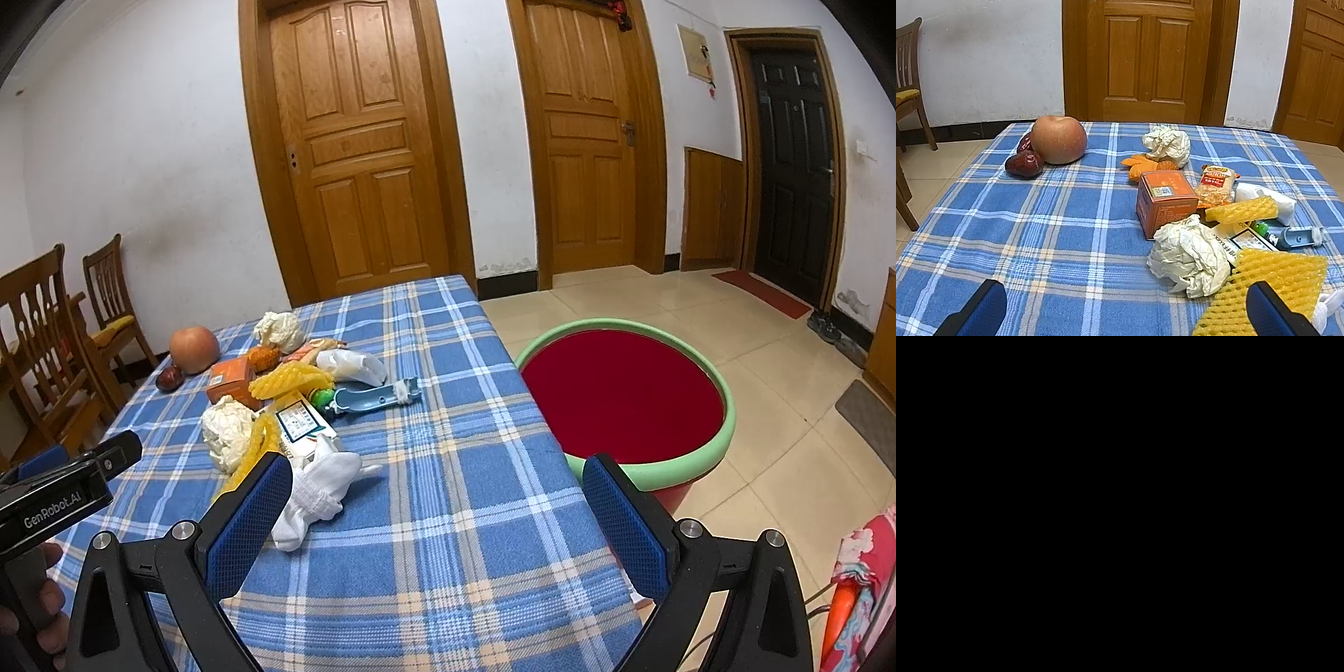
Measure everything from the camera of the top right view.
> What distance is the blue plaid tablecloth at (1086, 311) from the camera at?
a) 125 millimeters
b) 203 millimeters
b
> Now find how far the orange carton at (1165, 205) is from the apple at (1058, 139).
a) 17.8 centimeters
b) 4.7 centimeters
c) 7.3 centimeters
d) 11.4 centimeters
a
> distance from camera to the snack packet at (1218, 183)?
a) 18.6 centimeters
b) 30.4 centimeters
b
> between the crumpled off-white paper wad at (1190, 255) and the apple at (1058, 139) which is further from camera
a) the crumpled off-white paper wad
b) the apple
b
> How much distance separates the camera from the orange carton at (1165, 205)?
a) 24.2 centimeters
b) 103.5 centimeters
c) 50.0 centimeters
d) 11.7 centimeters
a
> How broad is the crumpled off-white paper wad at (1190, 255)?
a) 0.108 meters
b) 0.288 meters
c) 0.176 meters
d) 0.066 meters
d
